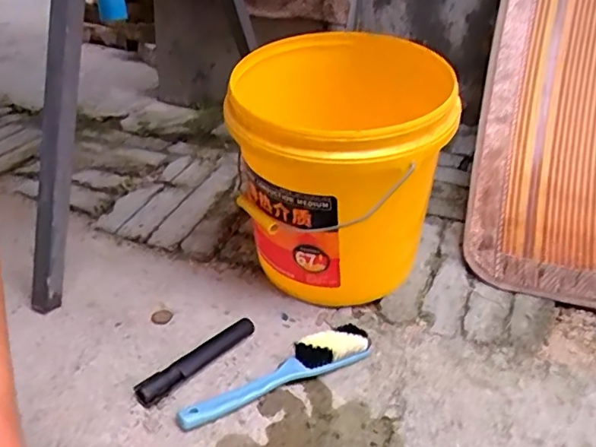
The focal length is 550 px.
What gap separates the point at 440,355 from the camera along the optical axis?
65.4 cm

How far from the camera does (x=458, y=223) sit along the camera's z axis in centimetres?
85.7

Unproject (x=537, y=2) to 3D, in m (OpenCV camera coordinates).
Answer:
(0.425, -0.392, 0.983)

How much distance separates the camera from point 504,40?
1049 millimetres

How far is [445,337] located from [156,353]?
344 mm

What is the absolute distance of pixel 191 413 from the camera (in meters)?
0.55

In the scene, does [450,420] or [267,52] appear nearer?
[450,420]

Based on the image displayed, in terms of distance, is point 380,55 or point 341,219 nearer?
point 341,219

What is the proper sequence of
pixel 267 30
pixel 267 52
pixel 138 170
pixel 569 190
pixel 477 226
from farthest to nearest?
1. pixel 267 30
2. pixel 138 170
3. pixel 569 190
4. pixel 477 226
5. pixel 267 52

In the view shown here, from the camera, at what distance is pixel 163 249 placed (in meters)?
0.82

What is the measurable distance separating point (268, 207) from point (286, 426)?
0.25 meters

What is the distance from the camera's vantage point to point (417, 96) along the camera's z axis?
714 millimetres

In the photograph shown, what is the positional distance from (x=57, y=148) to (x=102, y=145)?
46.6cm

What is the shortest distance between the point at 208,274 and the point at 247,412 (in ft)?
0.83

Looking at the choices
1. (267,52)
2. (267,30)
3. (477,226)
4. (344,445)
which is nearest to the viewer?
(344,445)

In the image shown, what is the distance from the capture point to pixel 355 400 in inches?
23.41

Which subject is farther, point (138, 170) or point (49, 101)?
point (138, 170)

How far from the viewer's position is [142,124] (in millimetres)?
1183

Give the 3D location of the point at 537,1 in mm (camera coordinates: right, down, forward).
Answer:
(425, -394, 983)

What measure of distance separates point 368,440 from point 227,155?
24.94 inches

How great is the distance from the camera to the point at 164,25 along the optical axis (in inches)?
48.19

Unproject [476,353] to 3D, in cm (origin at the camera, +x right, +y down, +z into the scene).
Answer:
(21.0, 15.3, 65.3)

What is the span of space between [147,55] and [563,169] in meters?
1.08
